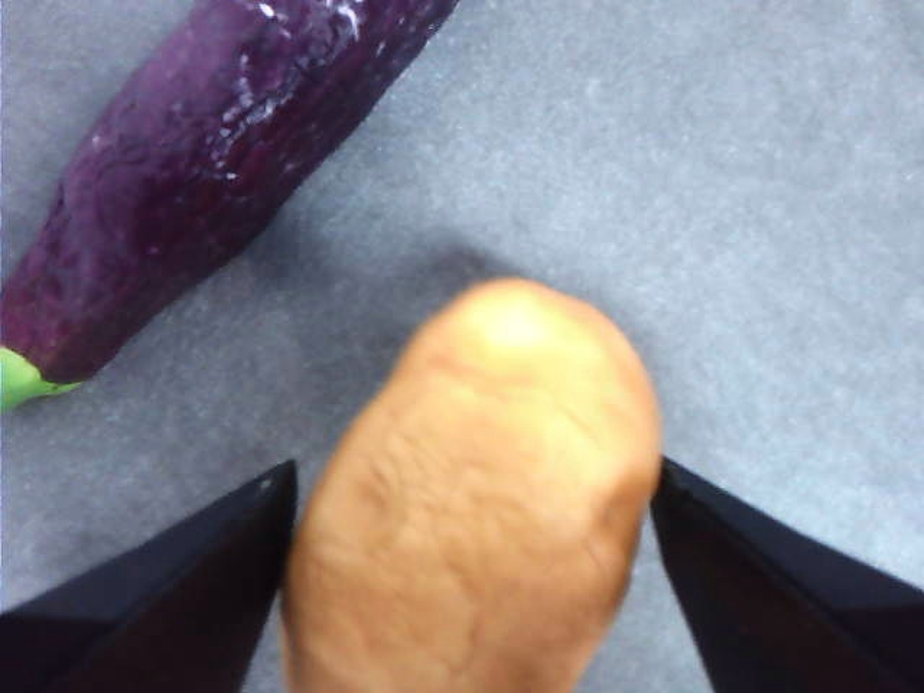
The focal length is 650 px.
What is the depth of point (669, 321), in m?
0.163
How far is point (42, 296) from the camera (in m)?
0.138
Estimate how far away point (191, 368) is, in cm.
16.4
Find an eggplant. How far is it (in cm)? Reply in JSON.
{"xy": [254, 90], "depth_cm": 13.4}
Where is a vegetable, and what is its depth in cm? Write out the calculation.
Pixel: (459, 562)
Edge pixels: (331, 463), (633, 552)
Span in pixels = √((633 - 331)² + (552 - 463)²) = 315 px
True span ≈ 5.3 cm
Depth = focal length · true span / span in pixels = 650 · 5.3 / 315 = 10.9 cm
